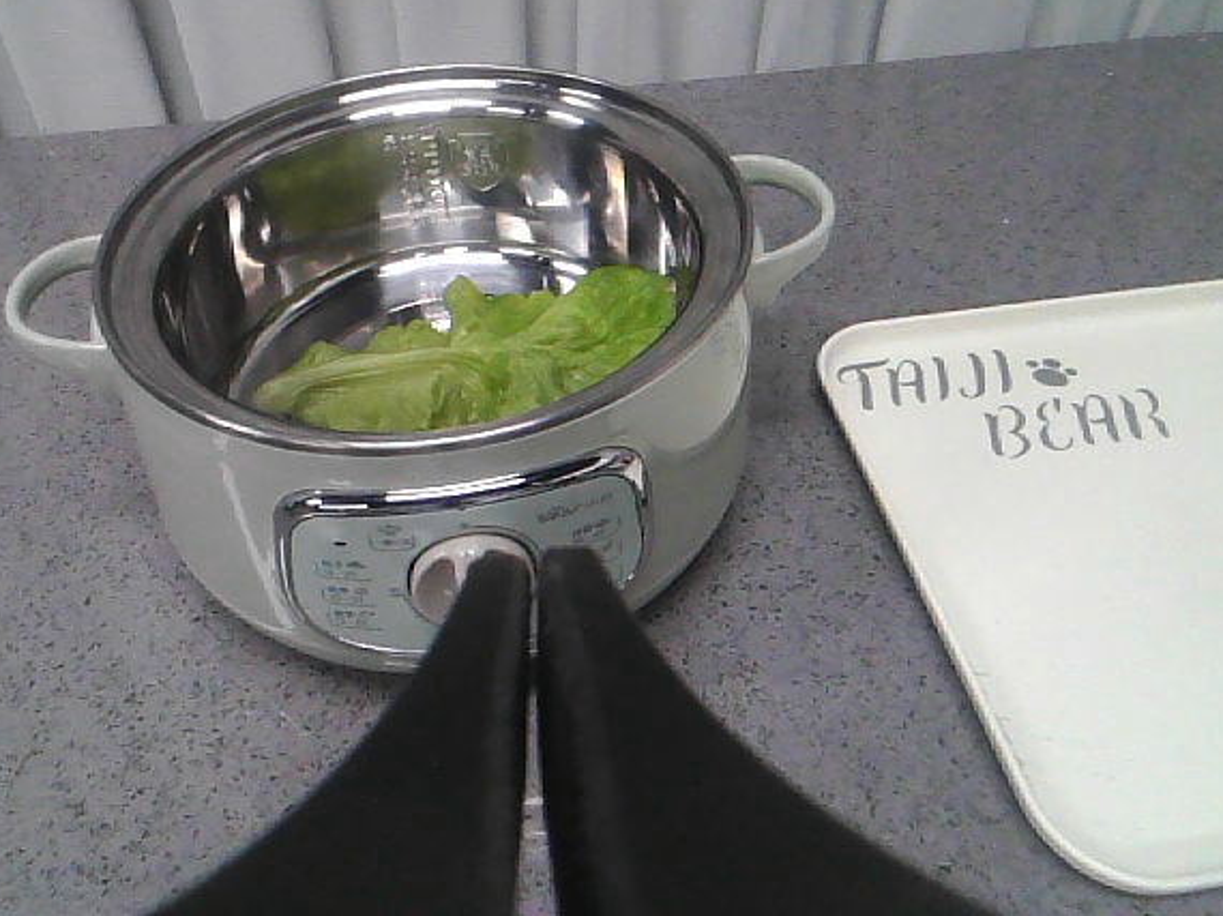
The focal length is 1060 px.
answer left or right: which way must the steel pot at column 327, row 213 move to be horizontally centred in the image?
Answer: right
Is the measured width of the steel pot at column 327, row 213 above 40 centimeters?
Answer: no
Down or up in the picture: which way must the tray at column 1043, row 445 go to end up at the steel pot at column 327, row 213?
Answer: up
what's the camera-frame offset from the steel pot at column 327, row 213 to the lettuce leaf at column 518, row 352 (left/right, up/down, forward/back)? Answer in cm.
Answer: 8.6 right / 6.3 down / 5.8 back
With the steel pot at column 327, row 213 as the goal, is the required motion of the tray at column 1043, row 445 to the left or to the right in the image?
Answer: left
